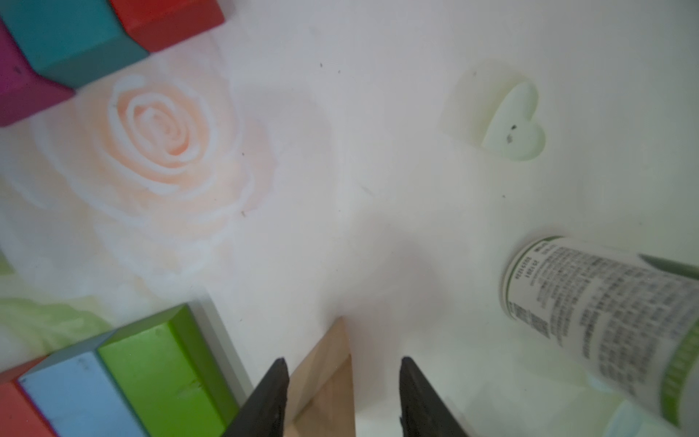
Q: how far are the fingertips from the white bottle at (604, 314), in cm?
roughly 9.6cm
